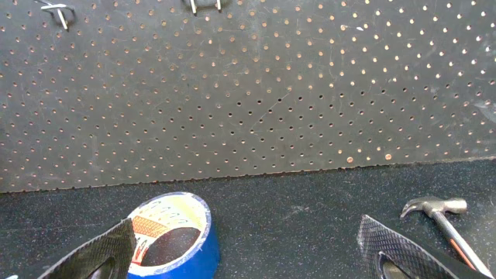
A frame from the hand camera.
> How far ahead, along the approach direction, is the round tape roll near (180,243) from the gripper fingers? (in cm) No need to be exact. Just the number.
11
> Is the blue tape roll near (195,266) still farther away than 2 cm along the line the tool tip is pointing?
Yes.
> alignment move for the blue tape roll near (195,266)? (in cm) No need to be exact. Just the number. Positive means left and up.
(4, -11)
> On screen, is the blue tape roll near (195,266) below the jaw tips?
Yes.
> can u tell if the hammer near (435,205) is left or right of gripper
right
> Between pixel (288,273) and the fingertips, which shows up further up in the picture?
The fingertips.
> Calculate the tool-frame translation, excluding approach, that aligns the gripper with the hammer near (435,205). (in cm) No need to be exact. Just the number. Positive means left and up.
(-19, -11)
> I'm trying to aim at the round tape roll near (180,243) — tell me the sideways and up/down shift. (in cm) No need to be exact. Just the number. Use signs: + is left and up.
(7, -15)
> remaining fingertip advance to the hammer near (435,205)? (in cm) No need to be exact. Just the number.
13
